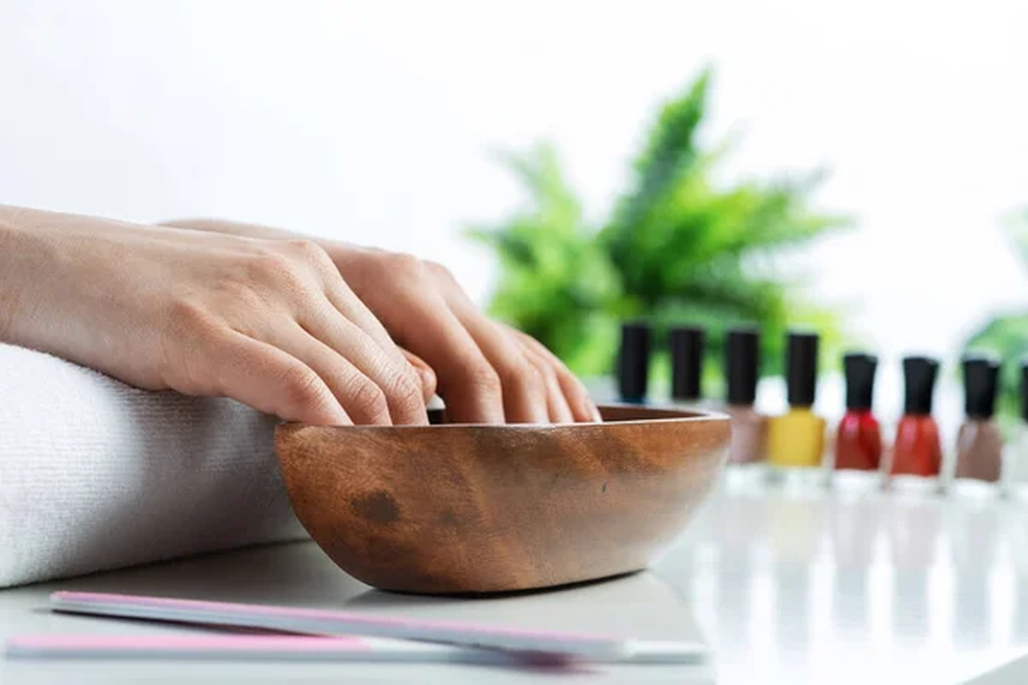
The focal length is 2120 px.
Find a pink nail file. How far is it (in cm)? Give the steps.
Pixel: (353, 624)
Edges: (50, 598), (693, 649)
Span in pixels = sqrt((693 - 50)^2 + (649 - 598)^2) = 645 px
Actual span ≈ 17.2 cm
Distance from the camera = focal length * actual span / span in pixels = 2120 * 17.2 / 645 = 56.5 cm
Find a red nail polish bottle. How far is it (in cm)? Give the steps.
Pixel: (917, 423)
Edges: (915, 475), (920, 357)
Span in pixels = sqrt((920 - 915)^2 + (475 - 357)^2) = 118 px
Actual span ≈ 6.0 cm
Distance from the camera = focal length * actual span / span in pixels = 2120 * 6.0 / 118 = 107.8 cm
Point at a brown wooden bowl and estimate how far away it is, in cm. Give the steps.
Pixel: (502, 495)
Edges: (293, 509), (711, 485)
Span in pixels = sqrt((711 - 293)^2 + (509 - 485)^2) = 419 px
Actual span ≈ 12.4 cm
Distance from the camera = focal length * actual span / span in pixels = 2120 * 12.4 / 419 = 62.7 cm
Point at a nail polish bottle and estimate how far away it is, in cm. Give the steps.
Pixel: (800, 415)
Edges: (795, 475), (804, 333)
Span in pixels = sqrt((804 - 795)^2 + (475 - 333)^2) = 142 px
Actual span ≈ 7.2 cm
Distance from the camera = focal length * actual span / span in pixels = 2120 * 7.2 / 142 = 107.5 cm
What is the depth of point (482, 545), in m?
0.63
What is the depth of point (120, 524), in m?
0.65
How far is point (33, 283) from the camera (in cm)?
64.8
